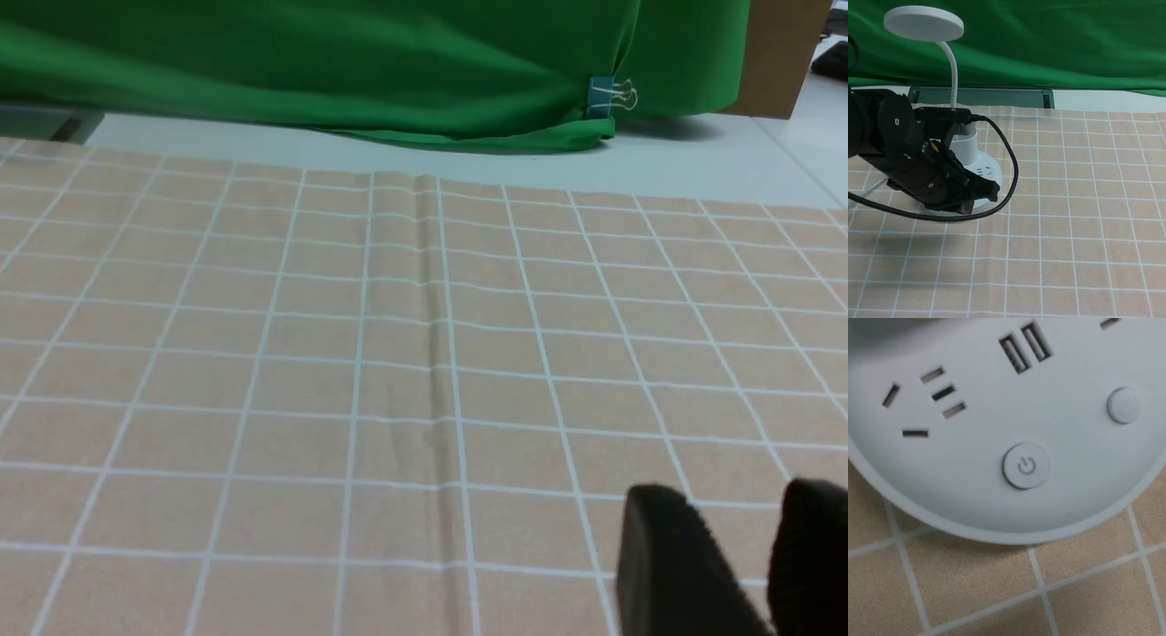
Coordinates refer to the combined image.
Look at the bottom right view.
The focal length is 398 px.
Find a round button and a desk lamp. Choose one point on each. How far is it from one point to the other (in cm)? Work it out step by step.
Round button: at (1026, 466), depth ~ 13.0 cm
Desk lamp: at (1072, 450), depth ~ 13.5 cm
Gap in the image plane ~ 1.6 cm
Depth gap = 13.5 - 13.0 = 0.5 cm
Straight-line distance = sqrt(gap in the image plane**2 + depth gap**2) = sqrt(1.6**2 + 0.5**2) = 1.7 cm
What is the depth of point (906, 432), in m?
0.124
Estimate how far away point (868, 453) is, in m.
0.124
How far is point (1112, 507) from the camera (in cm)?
14.5
